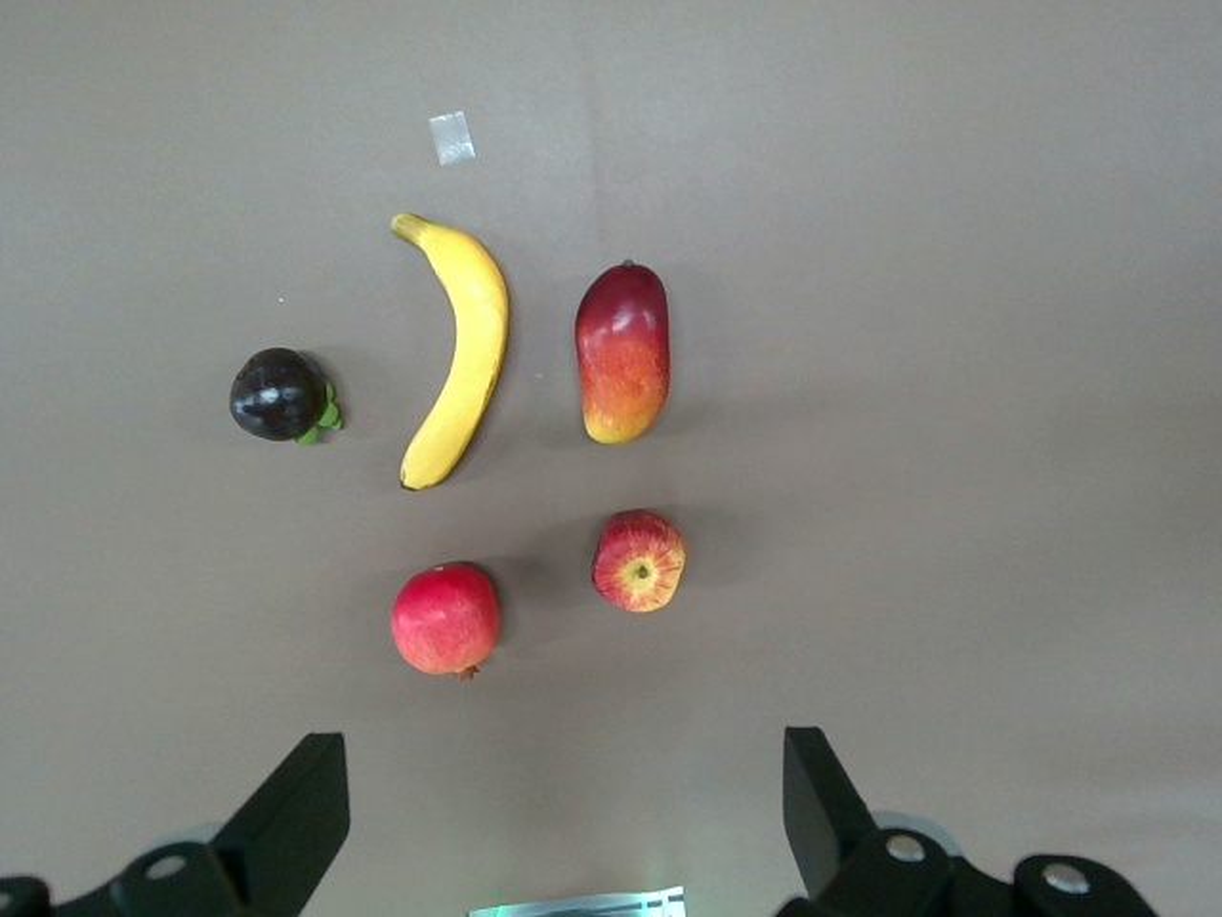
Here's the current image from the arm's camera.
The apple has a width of 6cm.
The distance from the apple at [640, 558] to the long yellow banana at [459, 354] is 19cm.
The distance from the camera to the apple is 52cm.
